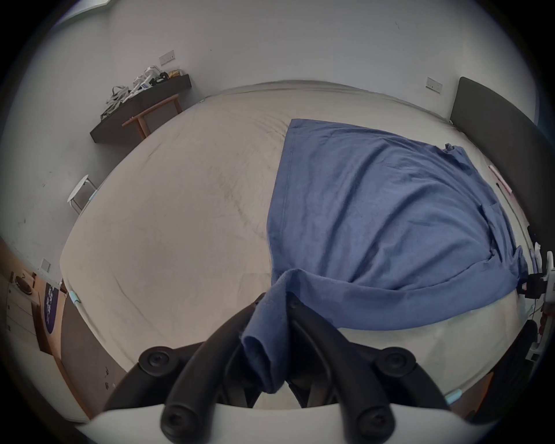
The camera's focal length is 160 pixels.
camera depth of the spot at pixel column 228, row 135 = 371 mm
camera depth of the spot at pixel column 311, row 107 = 485 mm
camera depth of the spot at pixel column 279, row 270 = 162 mm
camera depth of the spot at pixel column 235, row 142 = 342 mm
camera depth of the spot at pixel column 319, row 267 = 163 mm
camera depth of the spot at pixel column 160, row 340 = 120 mm
